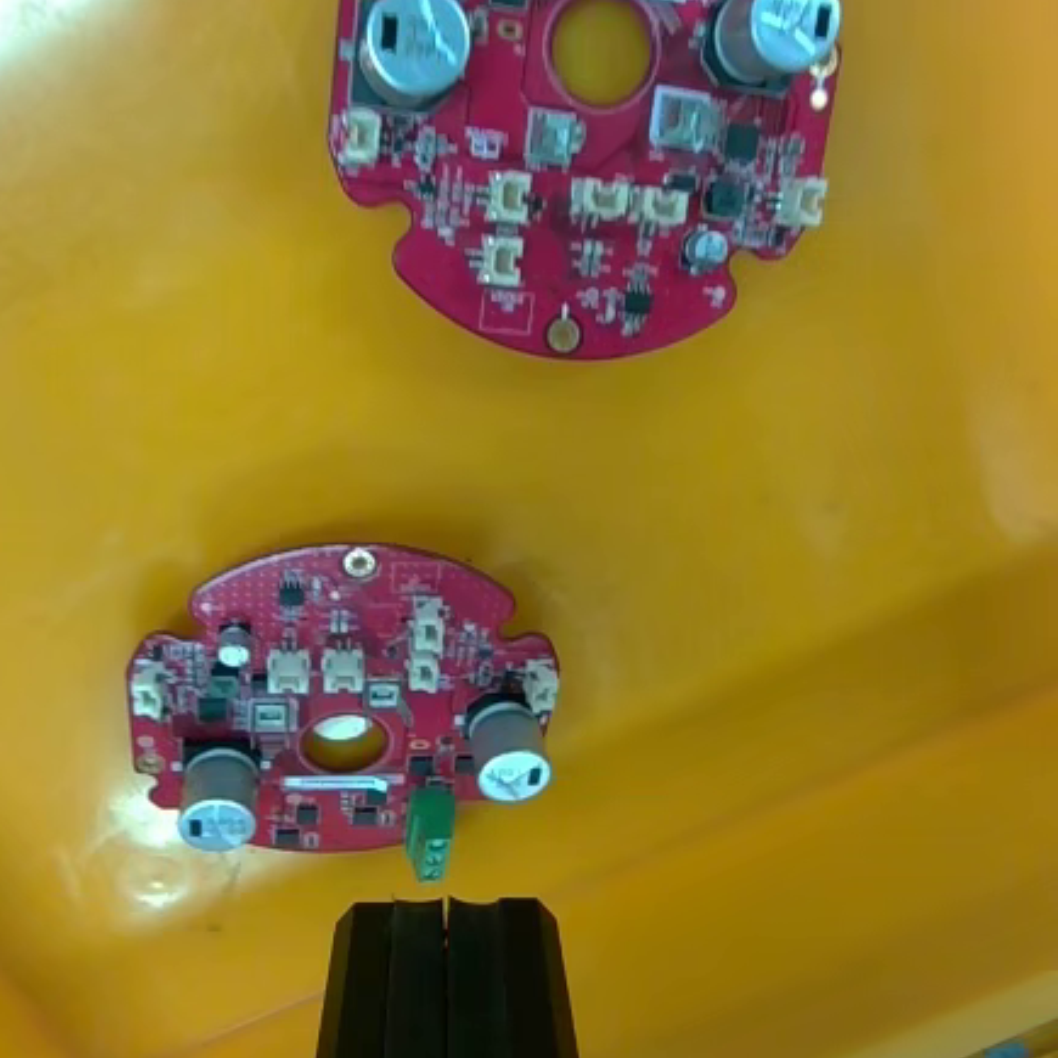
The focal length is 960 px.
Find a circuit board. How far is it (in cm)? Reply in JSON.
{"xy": [521, 207], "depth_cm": 16.3}
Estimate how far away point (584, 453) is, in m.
0.203
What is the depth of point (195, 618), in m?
0.197
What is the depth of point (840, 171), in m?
0.189
